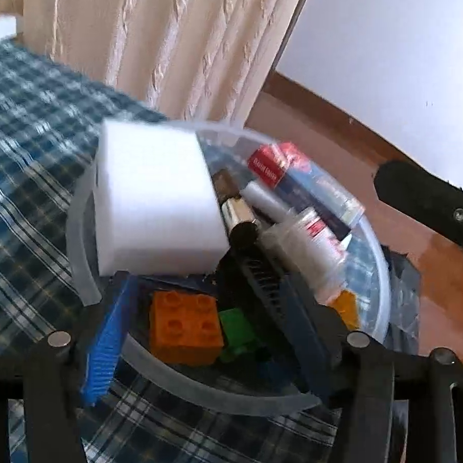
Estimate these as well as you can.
Operator: Grasp planning: width of the white sponge located at x=158, y=220?
Robot: 6.2 cm
Operator: Estimate depth: the white sponge located at x=158, y=220.
Robot: 14.0 cm
Operator: Any idea how far the orange brick located at x=184, y=322 is from the white sponge located at x=158, y=220?
Robot: 4.9 cm
Operator: Depth of the orange brick located at x=184, y=322 from the viewer?
Robot: 13.7 cm
